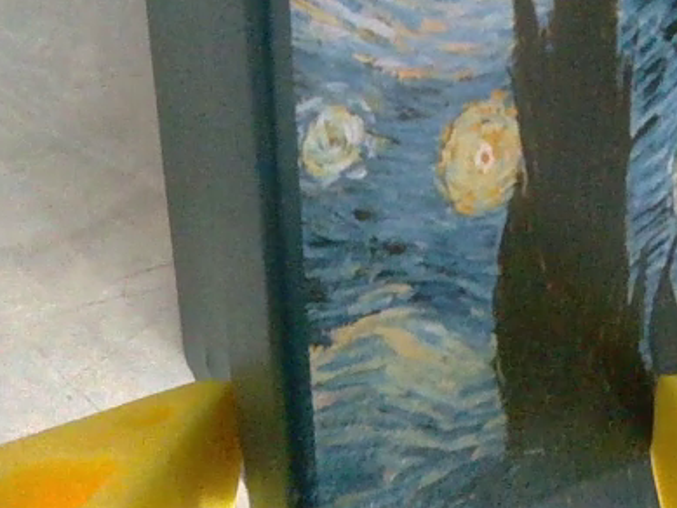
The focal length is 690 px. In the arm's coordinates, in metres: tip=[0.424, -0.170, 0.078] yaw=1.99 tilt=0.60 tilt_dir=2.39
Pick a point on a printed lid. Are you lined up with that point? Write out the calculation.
Printed lid: at (589, 86)
Spot straight below the gripper: (444, 415)
Error right in the image ≈ 0.009 m
Error up in the image ≈ 0.045 m
Image right, in the arm's axes = (cos(yaw), sin(yaw)) = (cos(1.99), sin(1.99)) = (-0.407, 0.913)
Image up, in the arm's axes = (-sin(yaw), cos(yaw)) = (-0.913, -0.407)
Move = error right × image right + error up × image up = 0.009 × (-0.407, 0.913) + 0.045 × (-0.913, -0.407) = (-0.045, -0.010) m
Target = tip + move = (0.424, -0.170) + (-0.045, -0.010) = (0.379, -0.180) m
Length of the move = √((-0.045)² + (-0.010)²) = 0.046 m
Lined up (within 0.02 m)? 0.046 ≥ 0.02, so no
